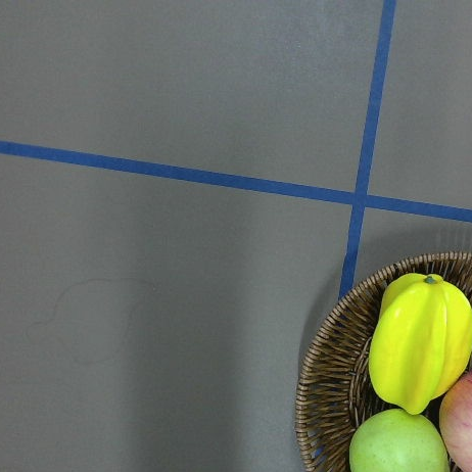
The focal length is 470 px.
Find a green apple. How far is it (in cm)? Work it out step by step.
Location: (398, 454)
Endpoints: (349, 449), (445, 449)
Span in pixels = 445 - 349 = 96 px
True span ≈ 6.9 cm
Distance = focal length · true span / span in pixels = 470 · 6.9 / 96 = 33.8 cm
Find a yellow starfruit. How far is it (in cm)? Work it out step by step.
Location: (421, 342)
Endpoints: (405, 409), (439, 276)
Span in pixels = √((439 - 405)² + (409 - 276)²) = 137 px
True span ≈ 9.9 cm
Distance = focal length · true span / span in pixels = 470 · 9.9 / 137 = 34.0 cm
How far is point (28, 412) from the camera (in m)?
0.380
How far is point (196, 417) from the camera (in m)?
0.383
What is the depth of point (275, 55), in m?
0.380
